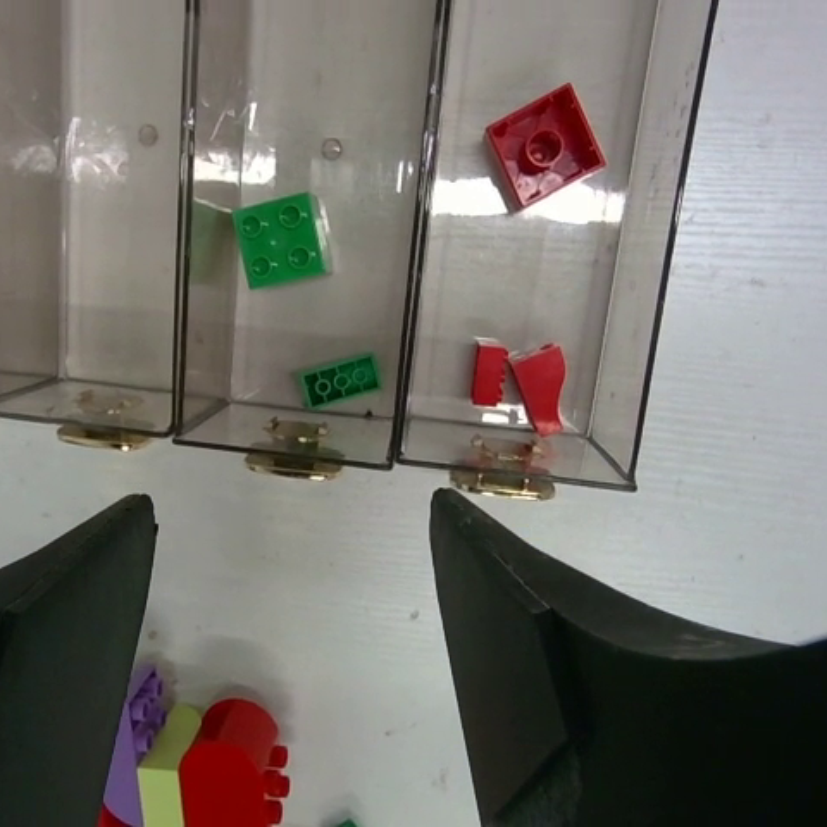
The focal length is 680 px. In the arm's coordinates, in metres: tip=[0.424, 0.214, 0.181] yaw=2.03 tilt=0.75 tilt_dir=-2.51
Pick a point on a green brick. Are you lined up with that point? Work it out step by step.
Green brick: at (283, 236)
Where the gripper would land if lowered straight down: (360, 416)
Error right in the picture: about -0.028 m
Error up in the picture: about 0.073 m
Picture right, in the arm's axes = (cos(yaw), sin(yaw)) = (cos(2.03), sin(2.03)) = (-0.443, 0.896)
Picture up, in the arm's axes = (-sin(yaw), cos(yaw)) = (-0.896, -0.443)
Move = error right * picture right + error up * picture up = -0.028 * (-0.443, 0.896) + 0.073 * (-0.896, -0.443) = (-0.053, -0.057) m
New position = tip + move = (0.424, 0.214) + (-0.053, -0.057) = (0.371, 0.157) m
Distance to move = sqrt((-0.053)^2 + (-0.057)^2) = 0.078 m
Lined up (within 0.02 m)? 0.078 >= 0.02, so no
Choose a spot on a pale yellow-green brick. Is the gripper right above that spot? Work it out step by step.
Pale yellow-green brick: at (161, 791)
Where the gripper would land if lowered straight down: (360, 416)
Error right in the picture: about -0.087 m
Error up in the picture: about -0.165 m
Picture right, in the arm's axes = (cos(yaw), sin(yaw)) = (cos(2.03), sin(2.03)) = (-0.443, 0.896)
Picture up, in the arm's axes = (-sin(yaw), cos(yaw)) = (-0.896, -0.443)
Move = error right * picture right + error up * picture up = -0.087 * (-0.443, 0.896) + (-0.165) * (-0.896, -0.443) = (0.186, -0.005) m
New position = tip + move = (0.424, 0.214) + (0.186, -0.005) = (0.610, 0.209) m
Distance to move = sqrt(0.186^2 + (-0.005)^2) = 0.186 m
Lined up (within 0.02 m)? 0.186 >= 0.02, so no
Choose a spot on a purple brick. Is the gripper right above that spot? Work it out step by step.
Purple brick: at (145, 715)
Where the gripper would land if lowered straight down: (360, 416)
Error right in the picture: about -0.095 m
Error up in the picture: about -0.133 m
Picture right, in the arm's axes = (cos(yaw), sin(yaw)) = (cos(2.03), sin(2.03)) = (-0.443, 0.896)
Picture up, in the arm's axes = (-sin(yaw), cos(yaw)) = (-0.896, -0.443)
Move = error right * picture right + error up * picture up = -0.095 * (-0.443, 0.896) + (-0.133) * (-0.896, -0.443) = (0.161, -0.026) m
New position = tip + move = (0.424, 0.214) + (0.161, -0.026) = (0.585, 0.188) m
Distance to move = sqrt(0.161^2 + (-0.026)^2) = 0.163 m
Lined up (within 0.02 m)? 0.163 >= 0.02, so no
